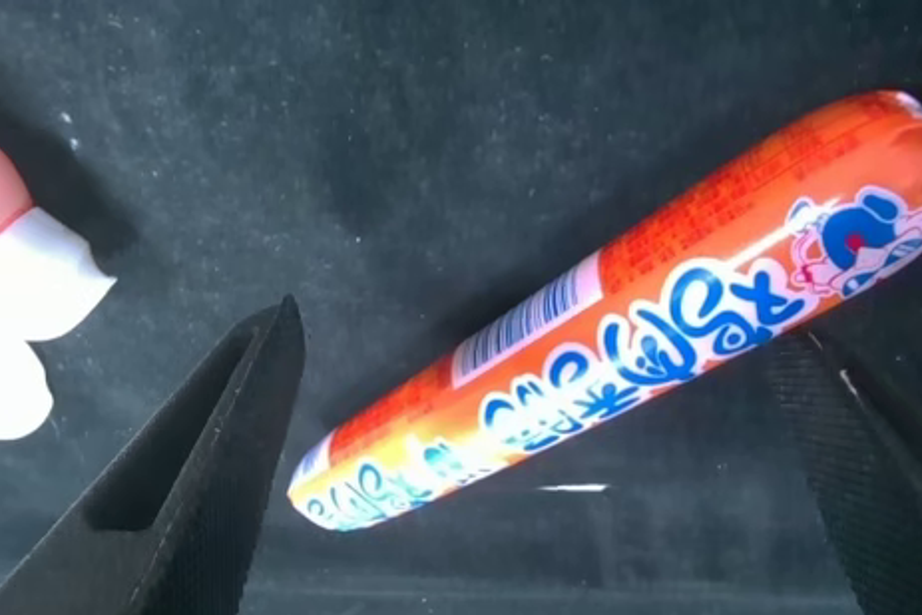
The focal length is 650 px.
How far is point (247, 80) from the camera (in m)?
0.108
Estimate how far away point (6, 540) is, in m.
0.292
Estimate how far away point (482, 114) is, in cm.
10.5
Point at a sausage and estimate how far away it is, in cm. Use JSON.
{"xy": [823, 209], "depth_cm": 8.6}
